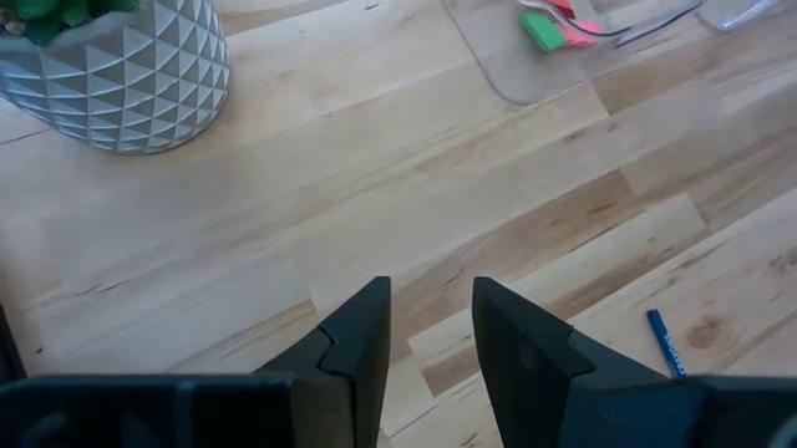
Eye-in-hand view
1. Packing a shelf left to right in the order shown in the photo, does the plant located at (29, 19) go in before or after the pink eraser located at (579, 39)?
before
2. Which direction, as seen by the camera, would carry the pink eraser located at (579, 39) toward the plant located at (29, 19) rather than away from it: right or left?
left
